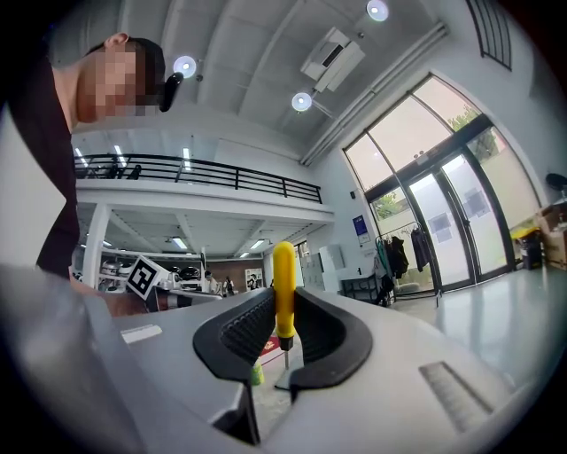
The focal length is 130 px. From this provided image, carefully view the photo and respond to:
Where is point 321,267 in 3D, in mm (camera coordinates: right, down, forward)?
(960, 1186, 3473)

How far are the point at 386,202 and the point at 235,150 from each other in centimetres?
417.2

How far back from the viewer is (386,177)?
8.701 feet

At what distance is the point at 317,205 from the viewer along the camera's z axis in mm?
3530

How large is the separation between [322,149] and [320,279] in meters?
3.91

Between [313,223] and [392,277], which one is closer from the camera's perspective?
[392,277]

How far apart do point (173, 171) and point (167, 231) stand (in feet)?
6.07

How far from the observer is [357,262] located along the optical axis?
9.702 feet

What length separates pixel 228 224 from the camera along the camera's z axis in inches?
134.55

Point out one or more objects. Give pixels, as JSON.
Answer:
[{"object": "screwdriver", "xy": [282, 275]}]

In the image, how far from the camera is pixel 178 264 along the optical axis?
14.008ft

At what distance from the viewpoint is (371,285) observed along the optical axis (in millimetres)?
2497

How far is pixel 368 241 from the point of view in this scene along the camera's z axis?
2.76 meters

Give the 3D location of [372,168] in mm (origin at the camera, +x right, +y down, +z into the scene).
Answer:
(2249, -1443, 2974)

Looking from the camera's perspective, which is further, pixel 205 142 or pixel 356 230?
pixel 205 142

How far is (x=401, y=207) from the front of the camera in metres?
2.37

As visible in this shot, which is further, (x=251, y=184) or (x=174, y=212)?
(x=251, y=184)

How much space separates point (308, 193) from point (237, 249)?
3.93m
